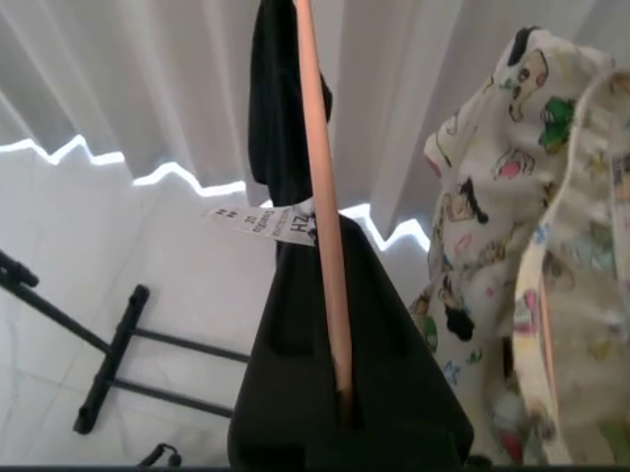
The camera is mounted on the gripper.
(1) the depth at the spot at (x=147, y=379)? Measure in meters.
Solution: The spot at (x=147, y=379) sits about 1.142 meters away.
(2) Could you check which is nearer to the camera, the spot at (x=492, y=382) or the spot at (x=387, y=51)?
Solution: The spot at (x=492, y=382) is in front.
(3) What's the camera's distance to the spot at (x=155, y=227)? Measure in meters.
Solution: Close to 1.354 meters.
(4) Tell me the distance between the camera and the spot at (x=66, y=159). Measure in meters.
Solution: That's 1.450 meters.
